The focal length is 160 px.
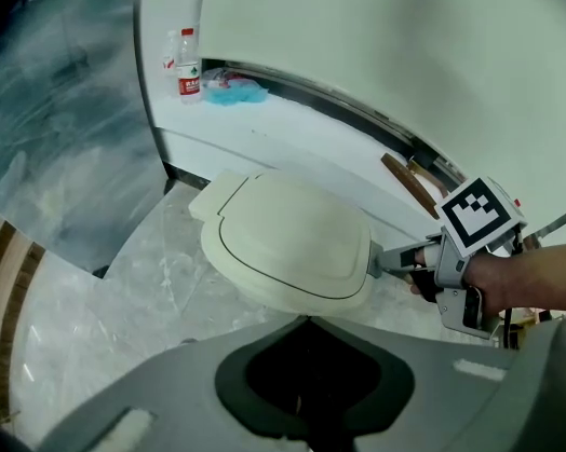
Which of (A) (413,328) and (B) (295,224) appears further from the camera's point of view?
(A) (413,328)

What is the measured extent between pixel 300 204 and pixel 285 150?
8.44 inches

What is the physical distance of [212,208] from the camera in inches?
9.10

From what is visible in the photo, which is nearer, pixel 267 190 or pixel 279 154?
pixel 267 190

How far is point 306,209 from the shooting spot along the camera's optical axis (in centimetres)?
26.0

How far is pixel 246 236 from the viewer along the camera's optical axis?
0.214 metres

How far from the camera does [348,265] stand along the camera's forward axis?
21.9 cm

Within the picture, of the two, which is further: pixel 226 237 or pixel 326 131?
pixel 326 131

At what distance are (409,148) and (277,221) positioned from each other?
2.001 feet

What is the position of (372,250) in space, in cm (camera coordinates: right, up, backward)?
(14.7, -4.0, -24.3)

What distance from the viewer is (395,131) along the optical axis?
50.1 cm

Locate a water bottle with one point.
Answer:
[187, 67]

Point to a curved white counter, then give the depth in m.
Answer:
[312, 127], 0.453 m

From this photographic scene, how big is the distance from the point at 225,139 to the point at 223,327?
1.906 feet

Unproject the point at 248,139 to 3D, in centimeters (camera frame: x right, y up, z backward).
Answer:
(-9.5, 23.4, -41.8)

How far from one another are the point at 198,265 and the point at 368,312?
69.9 centimetres

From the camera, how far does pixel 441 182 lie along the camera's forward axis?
0.451 metres

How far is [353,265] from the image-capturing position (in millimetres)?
221

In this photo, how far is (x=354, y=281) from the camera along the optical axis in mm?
209

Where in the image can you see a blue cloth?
(234,90)
